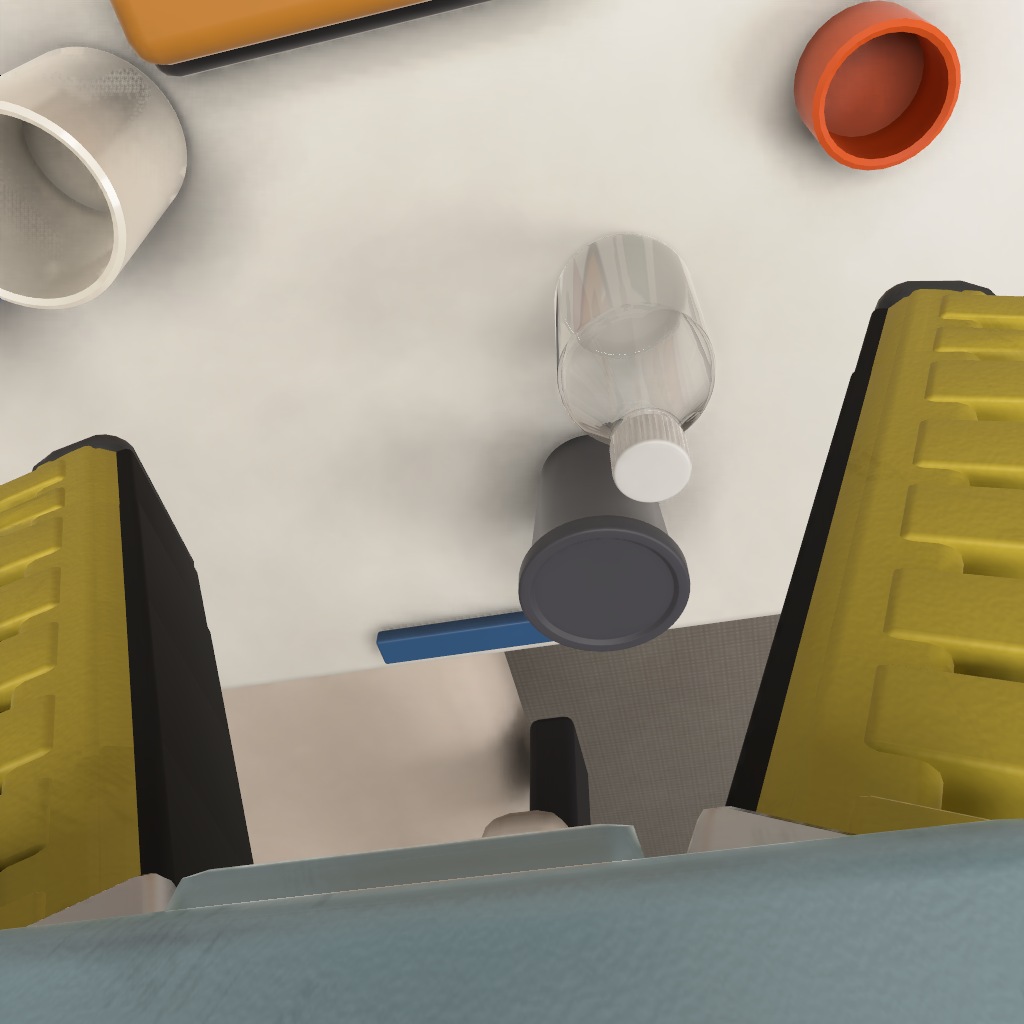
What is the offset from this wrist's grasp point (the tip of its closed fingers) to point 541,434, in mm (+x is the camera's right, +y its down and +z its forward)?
(16, -28, 309)

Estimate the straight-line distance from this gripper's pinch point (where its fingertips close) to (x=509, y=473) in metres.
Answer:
0.324

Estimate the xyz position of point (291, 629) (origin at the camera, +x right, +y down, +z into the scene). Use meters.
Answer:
(-0.129, 0.069, 0.538)

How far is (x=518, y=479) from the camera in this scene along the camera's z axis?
466 mm

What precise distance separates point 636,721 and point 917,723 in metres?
1.754

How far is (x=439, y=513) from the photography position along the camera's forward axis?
1.579 feet

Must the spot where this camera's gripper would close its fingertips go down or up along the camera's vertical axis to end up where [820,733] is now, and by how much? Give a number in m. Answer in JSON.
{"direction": "down", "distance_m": 0.026}

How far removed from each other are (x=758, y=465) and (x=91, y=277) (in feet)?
1.011

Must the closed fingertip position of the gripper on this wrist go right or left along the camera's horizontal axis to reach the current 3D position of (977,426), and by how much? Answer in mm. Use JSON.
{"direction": "right", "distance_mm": 48}

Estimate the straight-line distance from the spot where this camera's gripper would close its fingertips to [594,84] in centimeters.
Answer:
25.9

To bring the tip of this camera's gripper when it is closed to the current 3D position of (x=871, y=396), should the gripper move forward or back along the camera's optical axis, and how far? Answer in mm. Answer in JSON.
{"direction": "back", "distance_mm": 36}

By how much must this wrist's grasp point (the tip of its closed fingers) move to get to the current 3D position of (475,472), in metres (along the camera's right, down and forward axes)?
(-0.017, -0.010, 0.324)

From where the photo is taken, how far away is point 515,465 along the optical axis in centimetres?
46.1

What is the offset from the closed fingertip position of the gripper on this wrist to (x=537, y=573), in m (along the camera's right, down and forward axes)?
(0.013, 0.036, 0.252)

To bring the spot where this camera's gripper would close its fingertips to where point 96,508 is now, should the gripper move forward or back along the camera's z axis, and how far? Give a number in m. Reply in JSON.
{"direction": "back", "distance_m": 0.019}

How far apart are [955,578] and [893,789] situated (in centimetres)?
2.2

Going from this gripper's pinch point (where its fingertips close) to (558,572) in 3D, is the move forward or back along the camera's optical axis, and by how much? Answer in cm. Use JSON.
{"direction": "forward", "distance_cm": 25.3}

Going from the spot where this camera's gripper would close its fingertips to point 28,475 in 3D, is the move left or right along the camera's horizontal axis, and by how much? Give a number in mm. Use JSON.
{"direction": "left", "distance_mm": 67}

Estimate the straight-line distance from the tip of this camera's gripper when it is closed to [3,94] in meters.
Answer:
0.243

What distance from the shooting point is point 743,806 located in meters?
0.066
